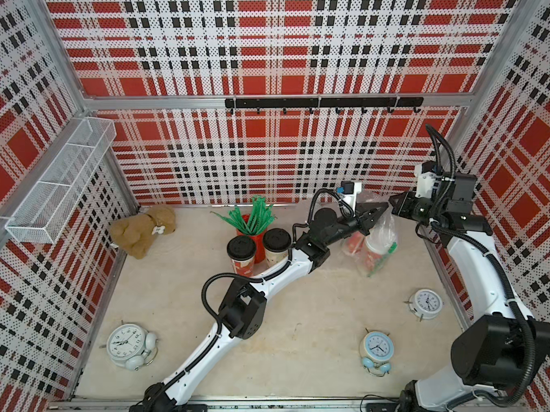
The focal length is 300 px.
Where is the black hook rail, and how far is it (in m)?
(278, 102), 0.896 m
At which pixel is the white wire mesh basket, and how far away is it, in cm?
(46, 210), 70.8 cm
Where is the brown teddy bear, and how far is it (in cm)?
(135, 234), 99.3 cm
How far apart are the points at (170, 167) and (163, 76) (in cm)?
34.0
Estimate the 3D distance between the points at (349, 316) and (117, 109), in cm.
98.0
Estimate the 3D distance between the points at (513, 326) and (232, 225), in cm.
71.2
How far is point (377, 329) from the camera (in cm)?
88.2
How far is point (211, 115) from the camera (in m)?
0.963
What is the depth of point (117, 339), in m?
0.844
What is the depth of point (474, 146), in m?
0.941
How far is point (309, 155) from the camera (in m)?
1.104
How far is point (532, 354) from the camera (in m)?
0.387
